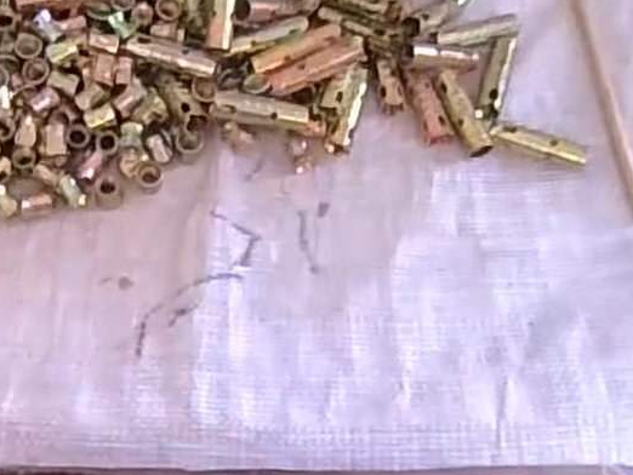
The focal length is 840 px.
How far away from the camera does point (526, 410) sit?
33.1cm

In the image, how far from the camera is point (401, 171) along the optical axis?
36.6 cm

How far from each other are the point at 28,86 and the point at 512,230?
0.211m

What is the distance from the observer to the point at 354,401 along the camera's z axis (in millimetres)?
327

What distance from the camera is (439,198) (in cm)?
36.6

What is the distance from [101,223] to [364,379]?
0.397 feet

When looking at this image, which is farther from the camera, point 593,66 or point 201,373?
point 593,66

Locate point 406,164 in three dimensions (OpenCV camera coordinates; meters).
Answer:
(0.038, -0.032, 0.367)

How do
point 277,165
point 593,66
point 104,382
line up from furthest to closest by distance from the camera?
1. point 593,66
2. point 277,165
3. point 104,382

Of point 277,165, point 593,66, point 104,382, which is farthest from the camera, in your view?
point 593,66

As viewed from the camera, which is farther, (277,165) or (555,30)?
(555,30)

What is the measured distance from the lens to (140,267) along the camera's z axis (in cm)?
33.4

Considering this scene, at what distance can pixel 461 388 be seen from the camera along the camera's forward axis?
1.093 ft

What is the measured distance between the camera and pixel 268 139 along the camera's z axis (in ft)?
1.183

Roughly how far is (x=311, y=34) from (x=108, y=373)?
16.3 cm

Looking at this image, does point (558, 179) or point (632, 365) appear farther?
point (558, 179)

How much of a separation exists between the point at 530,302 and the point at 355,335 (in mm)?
71

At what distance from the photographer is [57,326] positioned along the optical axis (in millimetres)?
321

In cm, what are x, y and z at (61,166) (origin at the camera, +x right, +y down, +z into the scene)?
(-10.6, -2.9, 33.6)

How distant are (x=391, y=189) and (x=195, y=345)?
0.108 m

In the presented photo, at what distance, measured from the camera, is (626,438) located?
13.02 inches

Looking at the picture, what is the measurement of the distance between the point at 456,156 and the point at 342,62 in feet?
0.220

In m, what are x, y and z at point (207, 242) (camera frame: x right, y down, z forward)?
(-0.044, 0.002, 0.337)
